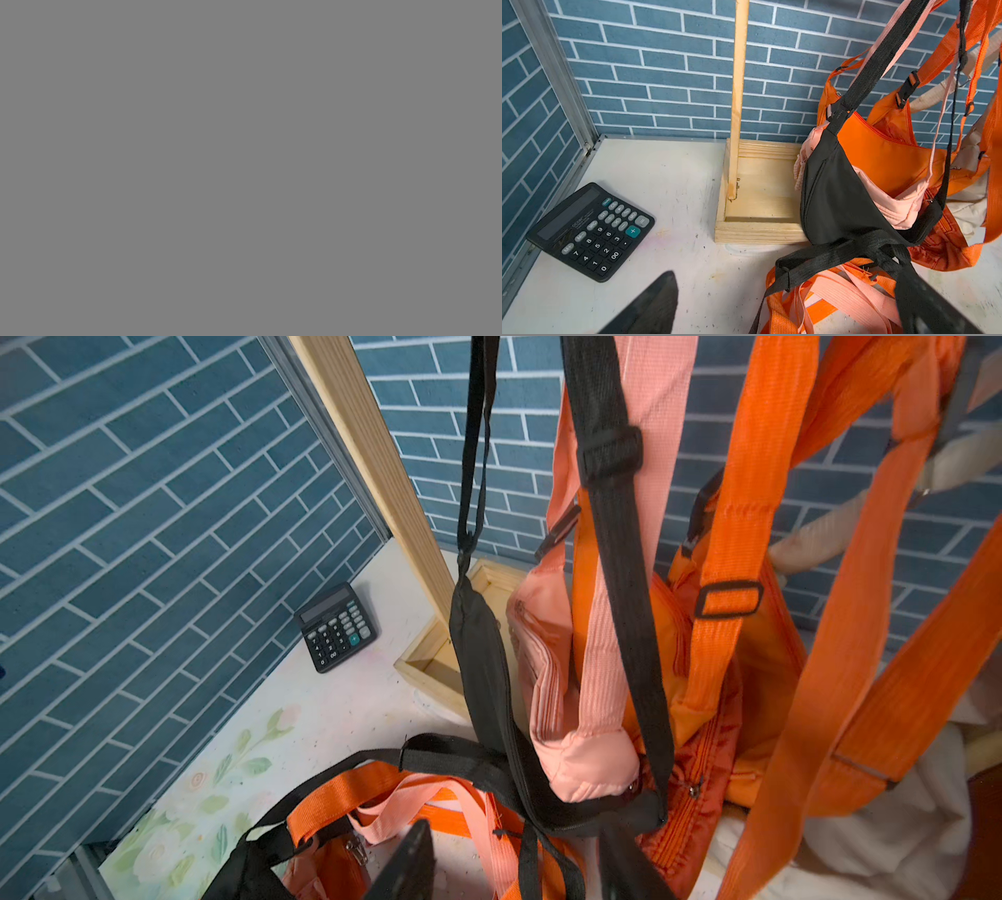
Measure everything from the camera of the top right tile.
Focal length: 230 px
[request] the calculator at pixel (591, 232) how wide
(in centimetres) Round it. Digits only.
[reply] 15
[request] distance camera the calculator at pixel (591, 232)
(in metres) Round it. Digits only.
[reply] 0.41
